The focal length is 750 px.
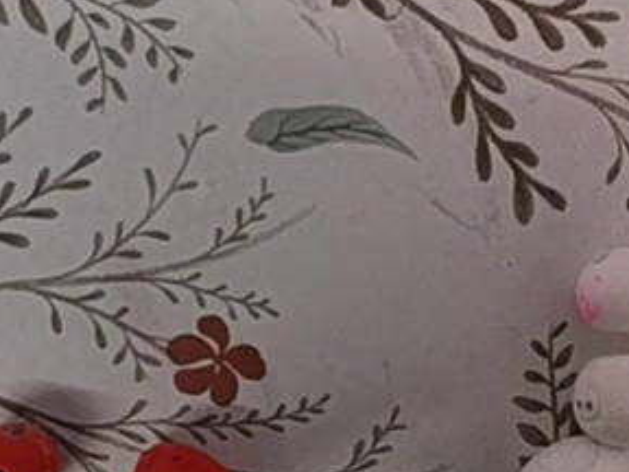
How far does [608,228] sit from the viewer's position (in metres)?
0.109

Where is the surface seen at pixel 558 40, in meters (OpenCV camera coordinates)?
(0.038, -0.030, 0.109)

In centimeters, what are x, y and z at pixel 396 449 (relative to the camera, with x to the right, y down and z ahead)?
(1.3, 3.2, 11.2)

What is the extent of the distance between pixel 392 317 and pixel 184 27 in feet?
0.180

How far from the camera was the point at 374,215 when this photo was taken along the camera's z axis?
0.111m

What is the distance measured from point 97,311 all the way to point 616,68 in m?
0.091

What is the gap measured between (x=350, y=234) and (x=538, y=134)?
0.033m

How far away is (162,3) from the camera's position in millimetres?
113

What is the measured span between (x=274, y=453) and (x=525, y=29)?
0.076 metres

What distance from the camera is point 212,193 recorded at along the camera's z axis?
0.370 ft

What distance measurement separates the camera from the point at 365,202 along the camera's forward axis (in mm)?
111

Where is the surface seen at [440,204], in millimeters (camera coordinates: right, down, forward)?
(19, -5, 111)

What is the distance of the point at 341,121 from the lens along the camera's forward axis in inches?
4.39

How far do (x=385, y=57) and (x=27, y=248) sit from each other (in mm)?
65

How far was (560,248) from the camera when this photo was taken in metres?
0.110

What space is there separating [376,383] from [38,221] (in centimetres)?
6.0

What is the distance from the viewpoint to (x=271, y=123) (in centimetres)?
11.2

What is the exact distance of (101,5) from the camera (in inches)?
4.47
